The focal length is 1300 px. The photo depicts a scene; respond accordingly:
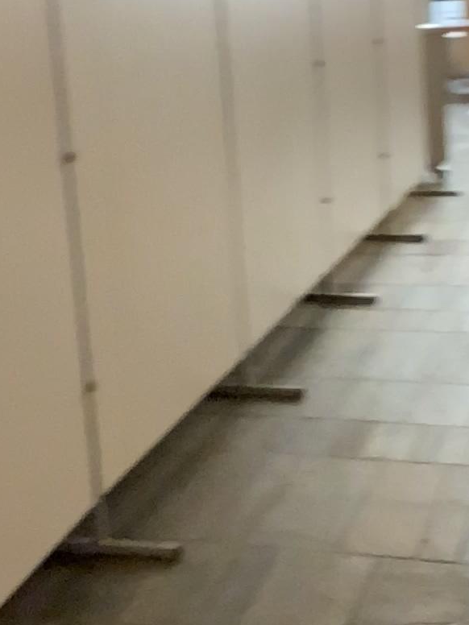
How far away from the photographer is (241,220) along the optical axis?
14.2ft

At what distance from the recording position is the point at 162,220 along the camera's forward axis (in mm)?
3858

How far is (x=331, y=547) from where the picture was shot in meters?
3.46

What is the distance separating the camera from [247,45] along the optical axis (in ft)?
14.0

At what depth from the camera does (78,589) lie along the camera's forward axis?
333 centimetres

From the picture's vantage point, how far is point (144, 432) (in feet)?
12.5

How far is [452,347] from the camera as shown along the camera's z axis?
4.94 meters

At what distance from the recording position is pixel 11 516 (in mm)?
3064

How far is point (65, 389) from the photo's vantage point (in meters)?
3.33
